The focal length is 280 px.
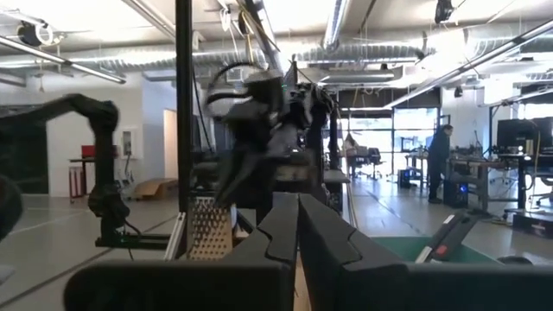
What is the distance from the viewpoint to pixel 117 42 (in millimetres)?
4336

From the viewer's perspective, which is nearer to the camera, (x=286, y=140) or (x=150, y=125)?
(x=286, y=140)

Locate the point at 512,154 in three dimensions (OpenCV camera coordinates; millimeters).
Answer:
(3038, -40, 3535)

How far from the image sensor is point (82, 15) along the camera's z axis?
3.65m

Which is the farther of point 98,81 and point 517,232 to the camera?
point 98,81

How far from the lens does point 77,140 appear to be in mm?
5147

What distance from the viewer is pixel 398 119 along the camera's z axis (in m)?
5.11

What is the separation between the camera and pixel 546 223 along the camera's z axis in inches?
119.44

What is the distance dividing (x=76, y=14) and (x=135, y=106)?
1687 mm

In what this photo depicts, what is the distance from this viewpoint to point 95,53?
437.0 centimetres

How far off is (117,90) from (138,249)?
16.618 feet

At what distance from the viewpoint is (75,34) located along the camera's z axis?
4.07 meters

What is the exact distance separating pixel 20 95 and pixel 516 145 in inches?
306.60

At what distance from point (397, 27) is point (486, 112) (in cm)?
228.4

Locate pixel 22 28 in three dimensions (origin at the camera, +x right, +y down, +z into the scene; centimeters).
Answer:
(-333.6, -169.9, 368.7)

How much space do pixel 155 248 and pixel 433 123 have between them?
532.0 cm

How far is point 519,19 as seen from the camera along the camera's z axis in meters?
3.62

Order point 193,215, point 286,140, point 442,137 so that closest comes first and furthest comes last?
1. point 286,140
2. point 193,215
3. point 442,137

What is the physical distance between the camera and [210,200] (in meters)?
0.70

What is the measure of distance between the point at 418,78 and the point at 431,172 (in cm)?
166.8

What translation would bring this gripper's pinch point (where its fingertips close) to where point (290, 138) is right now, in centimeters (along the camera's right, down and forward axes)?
(1.6, -4.9, 35.1)

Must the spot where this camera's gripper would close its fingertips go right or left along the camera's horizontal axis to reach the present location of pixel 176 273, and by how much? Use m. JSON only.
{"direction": "left", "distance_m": 0.022}

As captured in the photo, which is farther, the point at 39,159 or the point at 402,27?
the point at 39,159

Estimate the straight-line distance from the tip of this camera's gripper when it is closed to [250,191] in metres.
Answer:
0.26

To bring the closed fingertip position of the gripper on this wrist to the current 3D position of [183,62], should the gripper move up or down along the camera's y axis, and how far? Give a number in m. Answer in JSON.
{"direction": "up", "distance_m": 0.281}

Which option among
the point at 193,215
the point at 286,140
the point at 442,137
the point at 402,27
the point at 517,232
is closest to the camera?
the point at 286,140

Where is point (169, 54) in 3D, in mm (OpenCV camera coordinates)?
(-1600, -1568, 4275)
